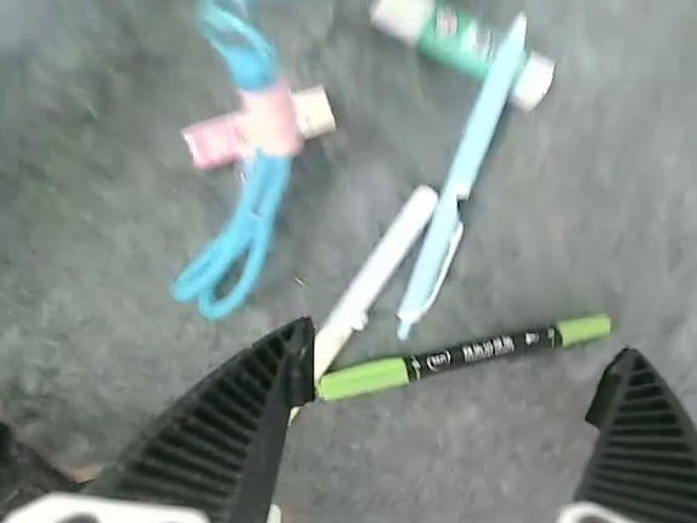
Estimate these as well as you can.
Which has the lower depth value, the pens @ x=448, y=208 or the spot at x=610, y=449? Depth-wise, of the pens @ x=448, y=208 and the spot at x=610, y=449, the nearer is the spot at x=610, y=449.
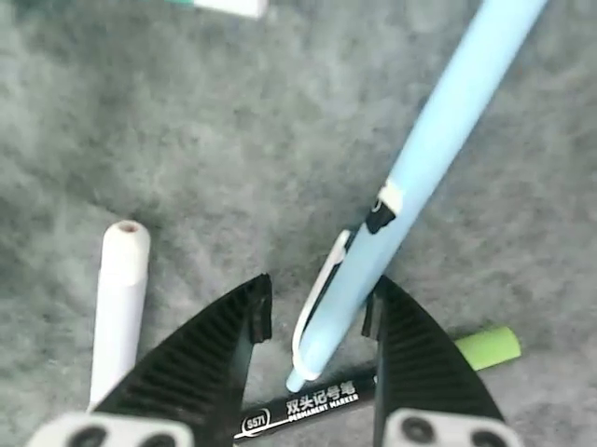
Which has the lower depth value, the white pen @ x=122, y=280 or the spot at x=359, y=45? Depth-wise, of the white pen @ x=122, y=280 and the spot at x=359, y=45, the nearer is the spot at x=359, y=45.
